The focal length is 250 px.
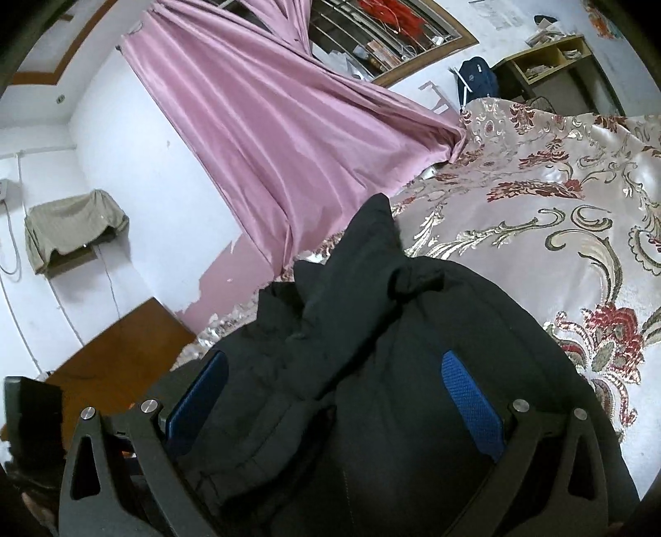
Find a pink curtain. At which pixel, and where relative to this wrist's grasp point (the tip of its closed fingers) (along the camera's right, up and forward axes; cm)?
(265, 108), offset (-33.4, 88.4, 89.0)

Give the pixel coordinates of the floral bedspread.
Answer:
[558, 198]

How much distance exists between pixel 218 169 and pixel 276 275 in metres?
0.604

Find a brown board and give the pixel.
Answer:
[120, 351]

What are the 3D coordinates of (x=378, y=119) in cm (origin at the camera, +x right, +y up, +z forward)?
(20.9, 71.9, 96.7)

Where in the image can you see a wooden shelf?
(550,58)

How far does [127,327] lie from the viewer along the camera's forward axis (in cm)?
108.0

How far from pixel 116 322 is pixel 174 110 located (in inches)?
48.01

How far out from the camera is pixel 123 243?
137.4cm

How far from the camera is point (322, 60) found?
984 millimetres

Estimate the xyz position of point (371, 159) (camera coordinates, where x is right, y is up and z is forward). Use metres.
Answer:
(0.170, 0.520, 1.013)

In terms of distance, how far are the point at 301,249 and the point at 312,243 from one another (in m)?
0.058

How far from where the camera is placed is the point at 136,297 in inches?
50.88

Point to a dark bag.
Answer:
(477, 79)

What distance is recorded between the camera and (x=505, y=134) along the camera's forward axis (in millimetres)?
591

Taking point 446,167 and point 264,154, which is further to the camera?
point 264,154

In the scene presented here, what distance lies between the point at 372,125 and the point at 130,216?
5.326ft

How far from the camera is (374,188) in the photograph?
1.086 m

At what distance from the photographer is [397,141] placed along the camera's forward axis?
971 mm

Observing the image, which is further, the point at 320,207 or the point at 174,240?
the point at 174,240

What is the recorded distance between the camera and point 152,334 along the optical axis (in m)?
1.205
